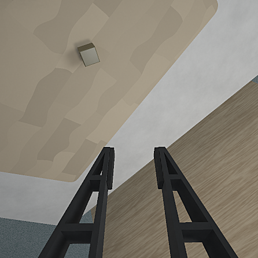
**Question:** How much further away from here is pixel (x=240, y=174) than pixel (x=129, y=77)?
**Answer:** Approximately 7.0 inches

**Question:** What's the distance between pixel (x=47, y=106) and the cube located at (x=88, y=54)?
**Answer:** Approximately 5.1 inches

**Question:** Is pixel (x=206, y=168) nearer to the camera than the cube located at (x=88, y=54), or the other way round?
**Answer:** The cube located at (x=88, y=54)

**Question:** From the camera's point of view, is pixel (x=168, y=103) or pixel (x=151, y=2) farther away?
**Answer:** Pixel (x=168, y=103)

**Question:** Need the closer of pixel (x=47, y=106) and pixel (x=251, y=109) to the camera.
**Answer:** Pixel (x=47, y=106)

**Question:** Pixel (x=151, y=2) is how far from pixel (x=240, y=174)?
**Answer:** Approximately 20.3 inches

